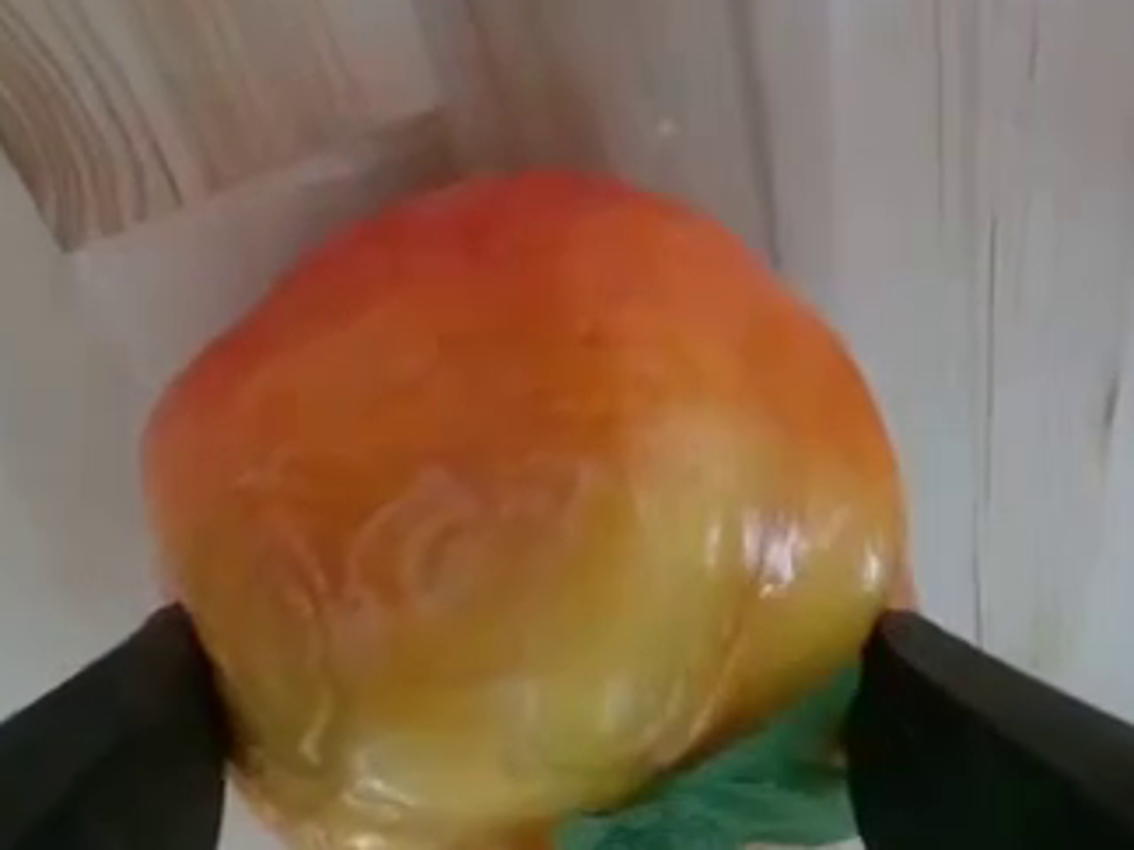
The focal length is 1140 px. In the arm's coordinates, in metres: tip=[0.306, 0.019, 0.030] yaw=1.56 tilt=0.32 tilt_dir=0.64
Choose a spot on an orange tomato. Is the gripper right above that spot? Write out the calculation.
Orange tomato: at (512, 543)
Where the gripper would land: (530, 661)
Gap right in the image: about -0.005 m
Gap up in the image: about 0.024 m
Image right, in the arm's axes = (cos(yaw), sin(yaw)) = (cos(1.56), sin(1.56)) = (0.011, 1.000)
Image up, in the arm's axes = (-sin(yaw), cos(yaw)) = (-1.000, 0.011)
Move = gap right * image right + gap up * image up = -0.005 * (0.011, 1.000) + 0.024 * (-1.000, 0.011) = (-0.024, -0.005) m
New position = tip + move = (0.306, 0.019) + (-0.024, -0.005) = (0.282, 0.014) m
Distance to move = sqrt((-0.024)^2 + (-0.005)^2) = 0.025 m
Lined up (within 0.02 m)? 0.025 >= 0.02, so no
